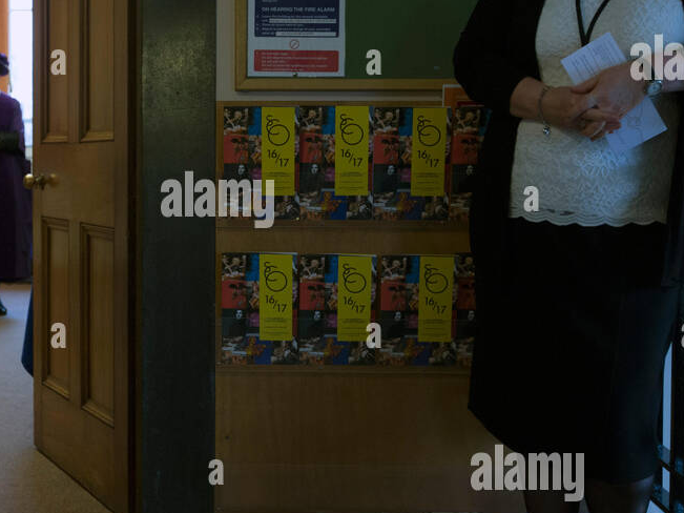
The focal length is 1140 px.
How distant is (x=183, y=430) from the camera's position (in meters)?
2.54

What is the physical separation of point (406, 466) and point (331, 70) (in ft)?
2.95

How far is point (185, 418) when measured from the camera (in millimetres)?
2536

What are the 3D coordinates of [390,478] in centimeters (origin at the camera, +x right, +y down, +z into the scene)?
(11, 50, 260)

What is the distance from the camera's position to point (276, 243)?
2.57 metres

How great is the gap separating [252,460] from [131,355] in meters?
0.53

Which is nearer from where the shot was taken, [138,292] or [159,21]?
[159,21]

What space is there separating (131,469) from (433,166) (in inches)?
44.9

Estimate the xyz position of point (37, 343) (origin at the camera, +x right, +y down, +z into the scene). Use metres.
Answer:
(-0.97, 0.28, 3.59)

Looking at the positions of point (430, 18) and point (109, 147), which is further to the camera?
point (109, 147)

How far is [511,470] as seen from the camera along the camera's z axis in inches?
103

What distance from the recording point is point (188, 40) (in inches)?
97.8

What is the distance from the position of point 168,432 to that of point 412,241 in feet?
2.27

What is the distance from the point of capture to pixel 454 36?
255 centimetres

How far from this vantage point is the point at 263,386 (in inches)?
101

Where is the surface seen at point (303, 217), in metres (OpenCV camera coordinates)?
(-0.09, -0.09, 2.57)

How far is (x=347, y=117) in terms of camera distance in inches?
101

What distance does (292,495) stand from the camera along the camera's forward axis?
2.59 meters

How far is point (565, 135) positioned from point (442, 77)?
1.68ft

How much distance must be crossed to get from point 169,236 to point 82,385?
3.18 feet

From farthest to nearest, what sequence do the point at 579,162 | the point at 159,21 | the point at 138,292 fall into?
the point at 138,292 → the point at 159,21 → the point at 579,162

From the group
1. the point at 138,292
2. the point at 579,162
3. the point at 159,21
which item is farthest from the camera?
the point at 138,292

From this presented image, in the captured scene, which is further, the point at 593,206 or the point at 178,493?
the point at 178,493
